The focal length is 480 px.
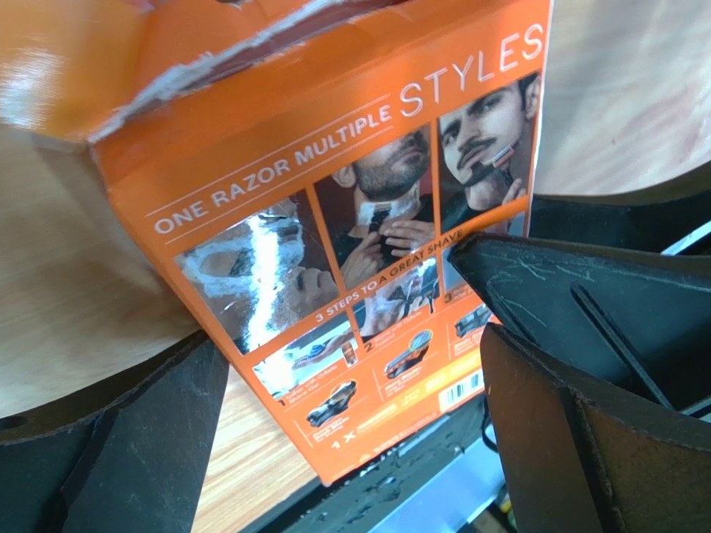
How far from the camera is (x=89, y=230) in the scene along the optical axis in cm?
10.6

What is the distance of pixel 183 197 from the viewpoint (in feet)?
0.29

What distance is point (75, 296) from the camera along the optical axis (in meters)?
0.11

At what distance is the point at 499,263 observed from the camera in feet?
0.47

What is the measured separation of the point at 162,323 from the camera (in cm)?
13.4

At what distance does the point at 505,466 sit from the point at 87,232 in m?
0.12

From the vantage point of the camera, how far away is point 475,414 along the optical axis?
400 mm

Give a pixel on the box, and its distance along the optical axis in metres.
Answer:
(324, 223), 0.111 metres

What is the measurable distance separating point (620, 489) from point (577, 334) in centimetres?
8.9

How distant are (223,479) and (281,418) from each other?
7.3cm

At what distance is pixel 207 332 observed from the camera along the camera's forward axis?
0.380 ft

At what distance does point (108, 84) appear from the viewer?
0.249 ft

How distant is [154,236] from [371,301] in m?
0.07

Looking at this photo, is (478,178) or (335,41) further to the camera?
(478,178)

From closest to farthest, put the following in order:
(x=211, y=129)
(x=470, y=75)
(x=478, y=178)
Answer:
(x=211, y=129) < (x=470, y=75) < (x=478, y=178)

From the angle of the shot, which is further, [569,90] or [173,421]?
[569,90]

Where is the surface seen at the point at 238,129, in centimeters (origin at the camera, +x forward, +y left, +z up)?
(8.6, 2.1, 2.5)

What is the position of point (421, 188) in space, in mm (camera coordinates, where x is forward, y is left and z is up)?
(122, -17, 20)
